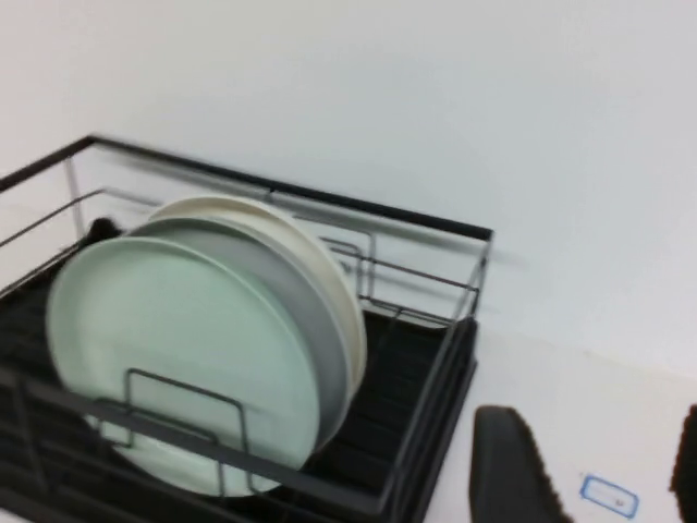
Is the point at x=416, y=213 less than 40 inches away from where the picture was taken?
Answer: Yep.
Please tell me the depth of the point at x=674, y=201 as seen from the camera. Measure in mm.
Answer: 479 millimetres from the camera.
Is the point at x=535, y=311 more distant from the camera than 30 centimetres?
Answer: Yep.
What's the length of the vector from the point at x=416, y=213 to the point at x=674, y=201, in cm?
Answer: Best guess: 19.3 centimetres.
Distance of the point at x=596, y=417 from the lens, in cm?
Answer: It's roughly 52.9 centimetres from the lens.
